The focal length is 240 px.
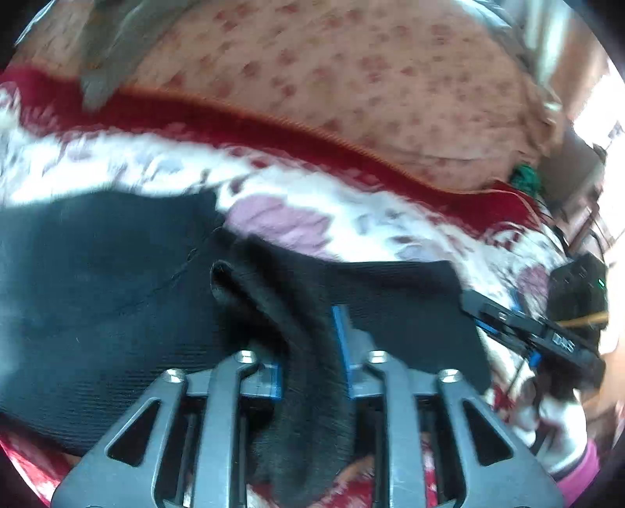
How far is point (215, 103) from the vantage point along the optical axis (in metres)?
0.282

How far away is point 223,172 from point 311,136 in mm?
190

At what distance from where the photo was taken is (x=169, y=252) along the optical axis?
114mm

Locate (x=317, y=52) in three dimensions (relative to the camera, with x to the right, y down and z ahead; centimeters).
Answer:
(1.3, -32.6, 28.3)

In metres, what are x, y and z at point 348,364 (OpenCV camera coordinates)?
(0.014, 0.039, 0.081)

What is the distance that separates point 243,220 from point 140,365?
0.418 feet

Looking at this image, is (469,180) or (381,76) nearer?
(381,76)

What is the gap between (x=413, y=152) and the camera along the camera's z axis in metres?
0.405

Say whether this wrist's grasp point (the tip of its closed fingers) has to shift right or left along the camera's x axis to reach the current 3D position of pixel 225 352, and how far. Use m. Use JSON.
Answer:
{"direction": "left", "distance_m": 0.037}

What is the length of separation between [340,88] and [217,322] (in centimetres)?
38.5

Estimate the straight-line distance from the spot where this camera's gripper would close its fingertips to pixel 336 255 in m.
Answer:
0.076

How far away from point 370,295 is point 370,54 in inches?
16.35

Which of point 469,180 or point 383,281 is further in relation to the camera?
point 469,180

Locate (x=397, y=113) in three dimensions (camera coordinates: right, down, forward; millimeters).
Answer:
(162, -262, 365)

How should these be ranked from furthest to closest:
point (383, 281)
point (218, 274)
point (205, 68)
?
point (205, 68) > point (383, 281) > point (218, 274)

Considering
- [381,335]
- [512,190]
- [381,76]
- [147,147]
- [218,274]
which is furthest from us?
[512,190]

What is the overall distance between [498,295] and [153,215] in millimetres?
440

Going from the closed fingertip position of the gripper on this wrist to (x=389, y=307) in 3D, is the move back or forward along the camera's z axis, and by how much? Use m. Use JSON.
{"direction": "forward", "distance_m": 0.021}

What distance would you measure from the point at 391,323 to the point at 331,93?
35.1 centimetres

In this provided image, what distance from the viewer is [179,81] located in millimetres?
247

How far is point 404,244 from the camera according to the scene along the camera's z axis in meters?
0.242

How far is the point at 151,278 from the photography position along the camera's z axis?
0.103 m

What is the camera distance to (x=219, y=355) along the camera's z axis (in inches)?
3.71

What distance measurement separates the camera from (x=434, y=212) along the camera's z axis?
38.1 cm

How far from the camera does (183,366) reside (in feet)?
0.279

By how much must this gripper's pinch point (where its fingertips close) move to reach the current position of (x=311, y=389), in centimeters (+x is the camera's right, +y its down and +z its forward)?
(0.1, 1.5, -5.1)

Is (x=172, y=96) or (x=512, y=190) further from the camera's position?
(x=512, y=190)
